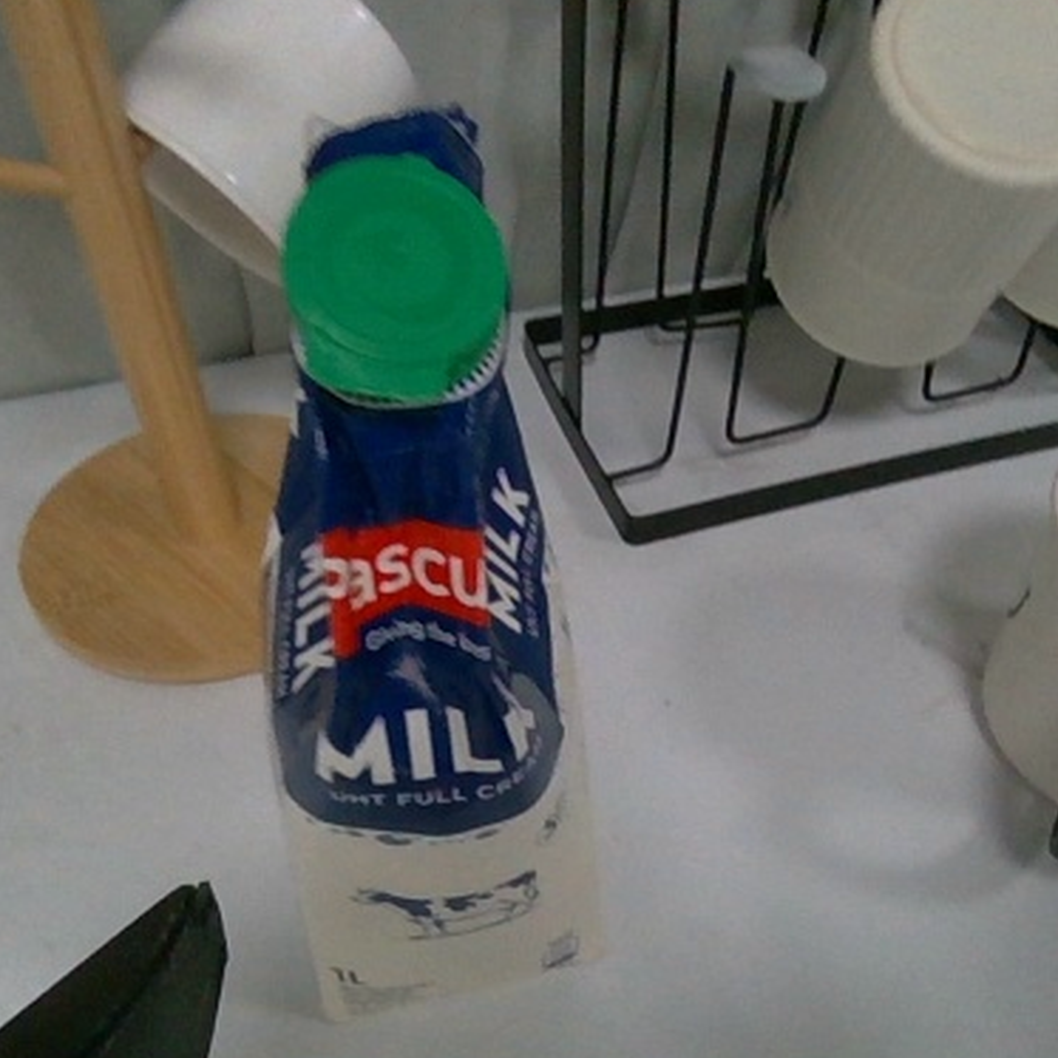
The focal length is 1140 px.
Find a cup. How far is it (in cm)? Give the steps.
Location: (962, 129)
Edges: (838, 70), (1052, 225)
Span in pixels = sqrt((1052 - 838)**2 + (225 - 70)**2) = 264 px
Physical span ~ 7.4 cm
Distance = focal length * physical span / span in pixels = 1140 * 7.4 / 264 = 32.0 cm
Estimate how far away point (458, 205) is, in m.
0.150
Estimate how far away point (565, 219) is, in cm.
37.4
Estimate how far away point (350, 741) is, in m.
0.181
